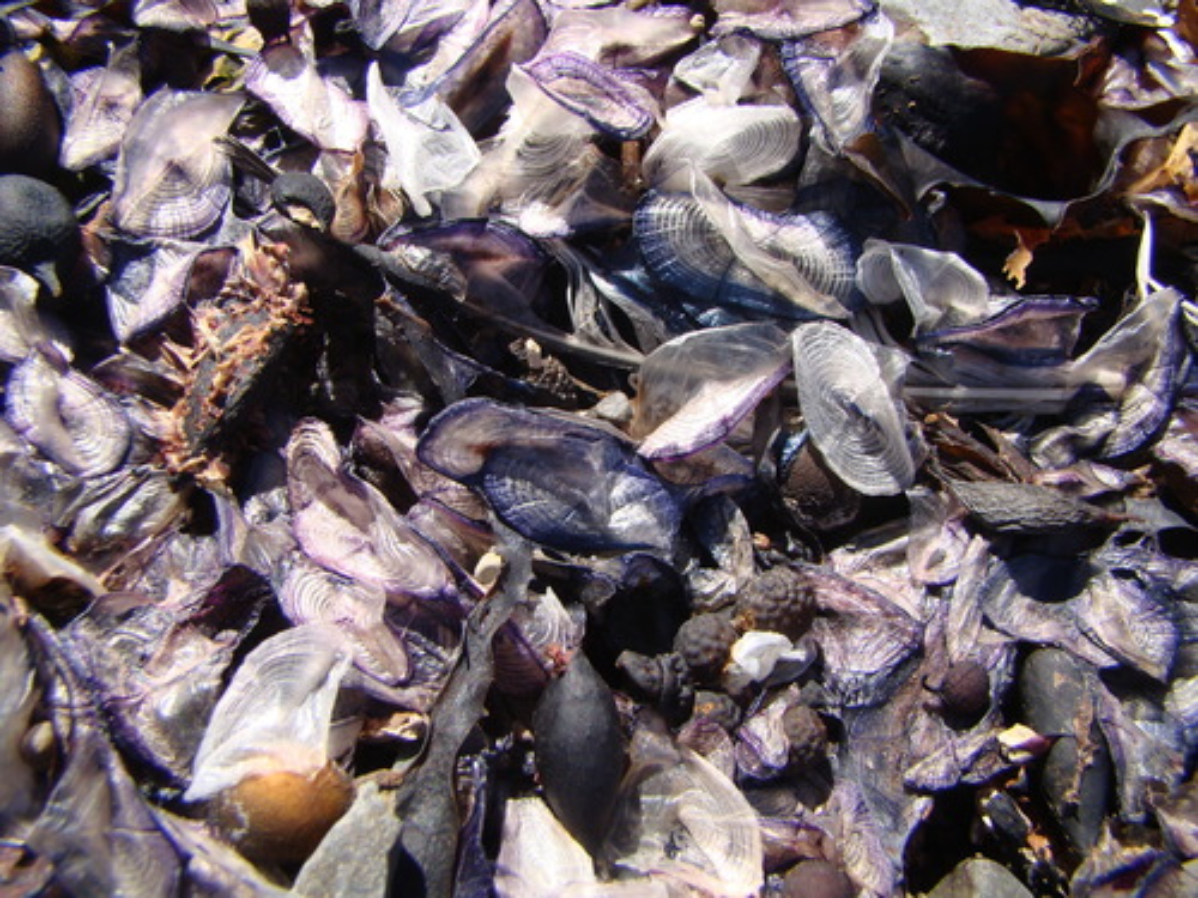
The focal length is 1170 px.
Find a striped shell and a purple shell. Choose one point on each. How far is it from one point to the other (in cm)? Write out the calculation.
Striped shell: at (851, 410), depth ≈ 22.8 cm
Purple shell: at (554, 477), depth ≈ 22.3 cm
Offset in the image plane ≈ 5.9 cm
Depth offset = 22.8 − 22.3 = 0.5 cm
Distance = √(offset in the image plane² + depth offset²) = √(5.9² + 0.5²) = 5.9 cm
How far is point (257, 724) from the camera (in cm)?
19.4
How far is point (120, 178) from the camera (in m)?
0.25
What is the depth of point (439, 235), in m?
0.23
